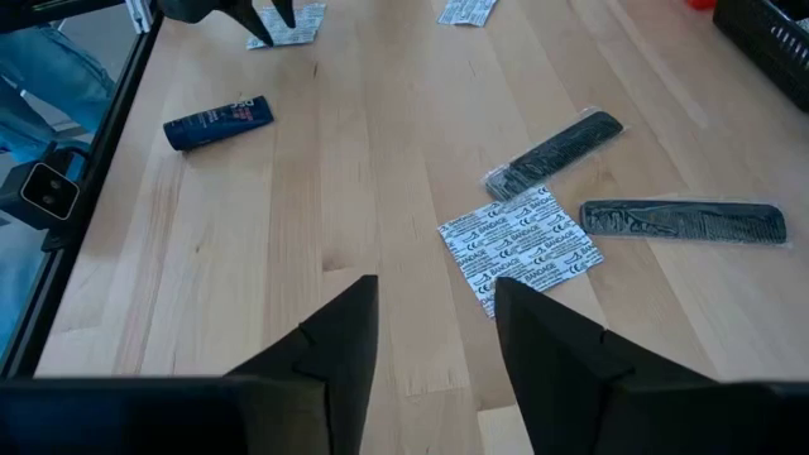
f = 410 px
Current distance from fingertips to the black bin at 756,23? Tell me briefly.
The distance separating the black bin at 756,23 from the fingertips is 0.401 m.
